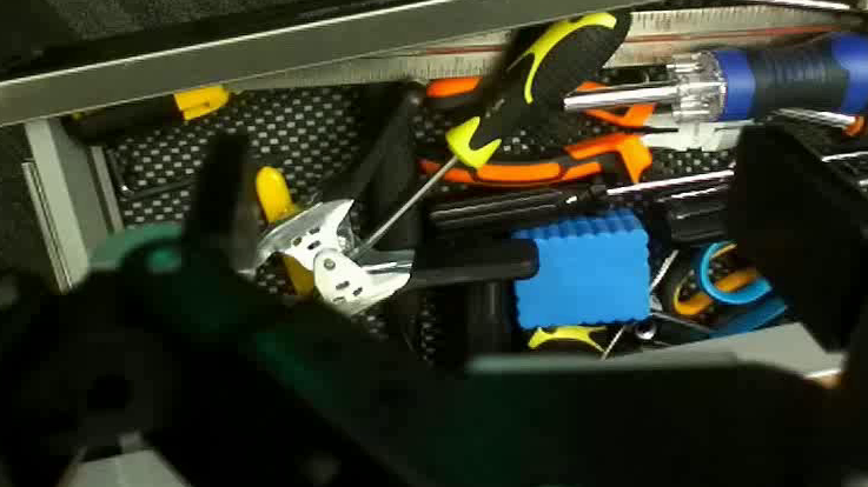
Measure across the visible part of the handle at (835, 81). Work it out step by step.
True size ≈ 3.8 cm
Edges: (833, 34), (837, 110)
Apparent size = √((837 - 833)² + (110 - 34)²) = 76 px
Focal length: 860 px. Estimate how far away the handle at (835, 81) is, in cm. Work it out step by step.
Depth = focal length × true size / apparent size = 860 × 3.8 / 76 = 43.0 cm
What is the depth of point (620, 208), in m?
0.462
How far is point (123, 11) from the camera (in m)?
1.131
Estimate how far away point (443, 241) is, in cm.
45.1
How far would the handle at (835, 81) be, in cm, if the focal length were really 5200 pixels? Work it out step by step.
Depth = focal length × true size / apparent size = 5200 × 3.8 / 76 = 260.0 cm
